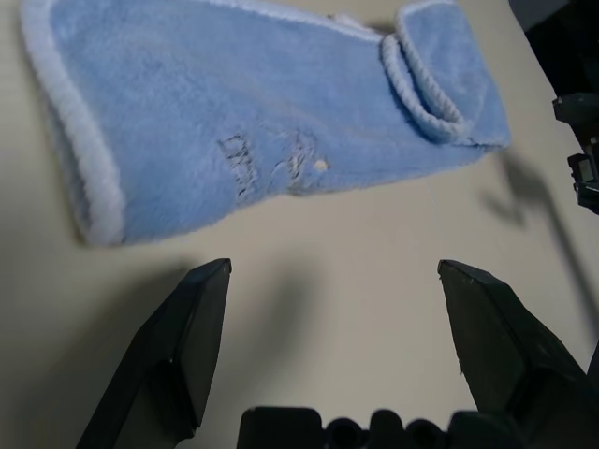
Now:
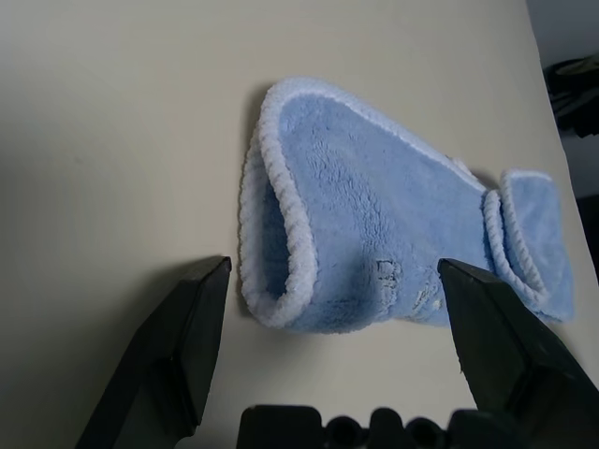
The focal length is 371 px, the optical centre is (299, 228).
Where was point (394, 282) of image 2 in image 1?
[248, 156]
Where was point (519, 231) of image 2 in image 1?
[425, 68]
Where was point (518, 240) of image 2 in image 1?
[426, 78]
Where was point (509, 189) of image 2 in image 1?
[404, 27]
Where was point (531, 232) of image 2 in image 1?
[441, 65]
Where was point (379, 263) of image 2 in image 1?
[223, 142]
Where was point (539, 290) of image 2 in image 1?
[456, 120]
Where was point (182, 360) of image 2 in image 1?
on the gripper
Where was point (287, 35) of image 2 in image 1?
out of view
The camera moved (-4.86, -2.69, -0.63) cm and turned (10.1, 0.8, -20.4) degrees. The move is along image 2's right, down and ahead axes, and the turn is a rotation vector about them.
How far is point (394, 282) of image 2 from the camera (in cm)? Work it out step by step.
In image 1: (248, 156)
Lens distortion: small
With the camera's turn undone = (248, 156) rotated by (-10.1, -0.8, 20.4) degrees = (260, 207)
Disparity in x = 260 − 394 = -134 px
Pixels from centre = 260 − 299 = -39 px
Depth = (focal length × move right − pixels from centre × move ahead) / disparity = (371 × (-4.86) − (-39) × (-0.63)) / (-134) = (-1803.06 − 24.57) / (-134) = -1827.63 / (-134) = 13.6 cm
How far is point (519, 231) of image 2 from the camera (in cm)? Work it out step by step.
In image 1: (425, 68)
Lens distortion: small
With the camera's turn undone = (425, 68) rotated by (-10.1, -0.8, 20.4) degrees = (448, 189)
Disparity in x = 448 − 519 = -71 px
Pixels from centre = 448 − 299 = 149 px
Depth = (focal length × move right − pixels from centre × move ahead) / disparity = (371 × (-4.86) − 149 × (-0.63)) / (-71) = (-1803.06 − (-93.87)) / (-71) = -1709.19 / (-71) = 24.1 cm
